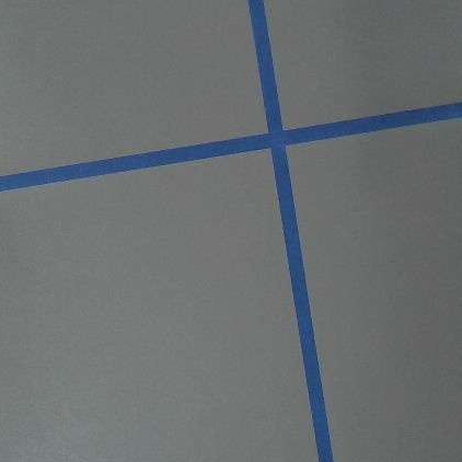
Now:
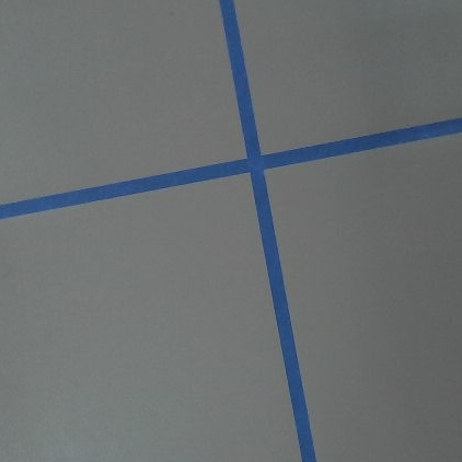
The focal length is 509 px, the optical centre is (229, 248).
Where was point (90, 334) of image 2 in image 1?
[99, 313]
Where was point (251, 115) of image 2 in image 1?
[273, 88]
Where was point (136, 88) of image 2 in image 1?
[153, 56]
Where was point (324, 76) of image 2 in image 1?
[352, 48]
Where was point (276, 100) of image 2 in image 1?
[300, 72]
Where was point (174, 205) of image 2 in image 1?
[190, 180]
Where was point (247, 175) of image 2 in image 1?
[268, 151]
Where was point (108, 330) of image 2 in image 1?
[119, 309]
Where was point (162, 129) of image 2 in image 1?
[180, 100]
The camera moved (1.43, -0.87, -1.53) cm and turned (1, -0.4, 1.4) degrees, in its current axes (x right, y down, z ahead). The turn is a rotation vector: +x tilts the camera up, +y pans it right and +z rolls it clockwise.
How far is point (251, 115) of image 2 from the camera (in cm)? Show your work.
Same point in image 1: (273, 88)
Lens distortion: small
Corrected for the turn = (273, 88) rotated by (-1, 0.4, -1.4) degrees = (273, 97)
Shift in x = 273 - 251 = 22 px
Pixels from centre = 273 - 229 = 44 px
Depth = (focal length * move right - pixels from centre * move ahead) / shift = (509 * 1.43 - 44 * (-1.53)) / 22 = (727.87 - (-67.32)) / 22 = 795.19 / 22 = 36.1 cm
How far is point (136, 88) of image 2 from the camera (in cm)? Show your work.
Same point in image 1: (153, 56)
Lens distortion: small
Corrected for the turn = (153, 56) rotated by (-1, 0.4, -1.4) degrees = (153, 68)
Shift in y = 68 - 88 = -20 px
Pixels from centre = 68 - 248 = -180 px
Depth = (focal length * move down - pixels from centre * move ahead) / shift = (509 * (-0.87) - (-180) * (-1.53)) / (-20) = (-442.83 - 275.4) / (-20) = -718.23 / (-20) = 35.9 cm
